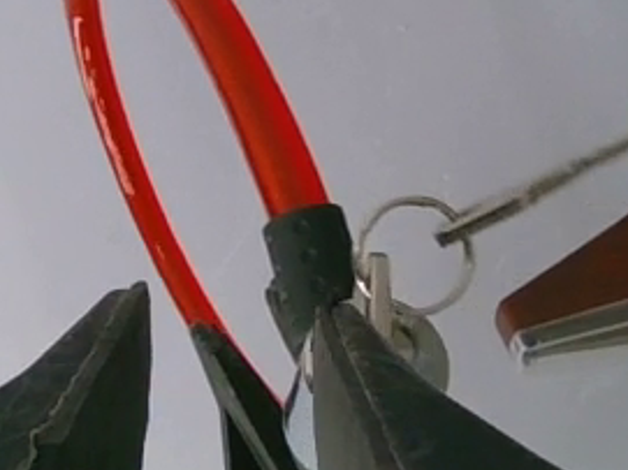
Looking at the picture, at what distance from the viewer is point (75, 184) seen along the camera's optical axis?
2.414 feet

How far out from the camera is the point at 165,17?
74.4cm

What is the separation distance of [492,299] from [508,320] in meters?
0.166

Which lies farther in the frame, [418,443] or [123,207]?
[123,207]

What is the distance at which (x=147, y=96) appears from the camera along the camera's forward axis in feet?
2.437

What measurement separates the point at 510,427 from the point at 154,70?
0.382m

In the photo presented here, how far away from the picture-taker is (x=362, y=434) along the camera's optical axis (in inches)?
3.76

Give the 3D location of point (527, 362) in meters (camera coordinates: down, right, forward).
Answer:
(0.077, 0.128, 0.621)

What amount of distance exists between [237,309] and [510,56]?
0.932 feet

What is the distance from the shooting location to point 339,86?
2.494ft

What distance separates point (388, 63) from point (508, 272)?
0.183m

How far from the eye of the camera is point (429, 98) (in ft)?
2.523

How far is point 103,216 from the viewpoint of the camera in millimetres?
739

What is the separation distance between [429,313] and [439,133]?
5.40 inches

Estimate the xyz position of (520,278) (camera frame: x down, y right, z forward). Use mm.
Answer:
(33, 156, 779)

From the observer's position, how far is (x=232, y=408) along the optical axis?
23.3cm

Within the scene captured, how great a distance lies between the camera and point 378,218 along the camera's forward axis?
764 mm

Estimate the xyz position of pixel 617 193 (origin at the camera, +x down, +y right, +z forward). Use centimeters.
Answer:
(-3.3, 23.2, 78.8)

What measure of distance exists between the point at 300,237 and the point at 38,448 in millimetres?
100
